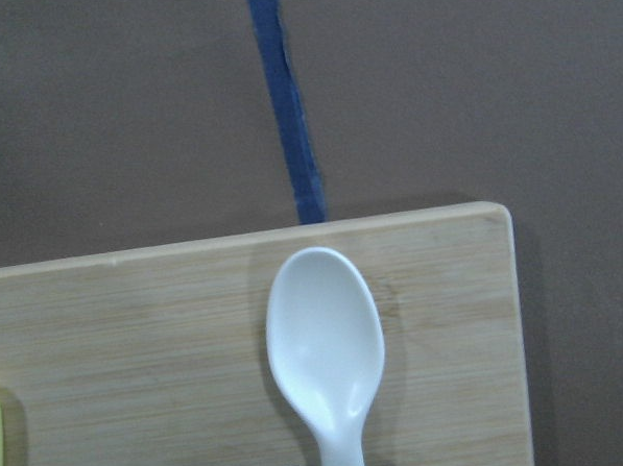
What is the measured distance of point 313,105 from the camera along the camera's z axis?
6.09 inches

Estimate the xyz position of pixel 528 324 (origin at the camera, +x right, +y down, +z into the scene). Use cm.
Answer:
(7.2, 3.0, 16.0)

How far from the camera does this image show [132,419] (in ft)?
0.478

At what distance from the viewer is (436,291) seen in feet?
0.470

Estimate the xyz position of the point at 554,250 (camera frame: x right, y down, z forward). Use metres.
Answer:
(0.079, 0.006, 0.159)

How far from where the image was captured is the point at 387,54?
154mm

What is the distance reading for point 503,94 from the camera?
155 millimetres

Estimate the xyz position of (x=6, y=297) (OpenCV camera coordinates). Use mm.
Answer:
(-91, 19, 143)

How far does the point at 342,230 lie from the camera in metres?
0.143

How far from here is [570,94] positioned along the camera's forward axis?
0.155m

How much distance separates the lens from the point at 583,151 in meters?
0.157

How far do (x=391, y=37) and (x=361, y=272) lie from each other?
0.075 meters

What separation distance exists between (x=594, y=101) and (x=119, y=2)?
0.154 meters

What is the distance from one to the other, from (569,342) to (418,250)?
0.215 feet

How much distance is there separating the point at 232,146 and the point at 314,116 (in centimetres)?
2.8

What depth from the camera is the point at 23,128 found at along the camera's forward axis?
155 millimetres

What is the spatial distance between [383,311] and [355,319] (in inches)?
0.41

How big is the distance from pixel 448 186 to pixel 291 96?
5.8cm
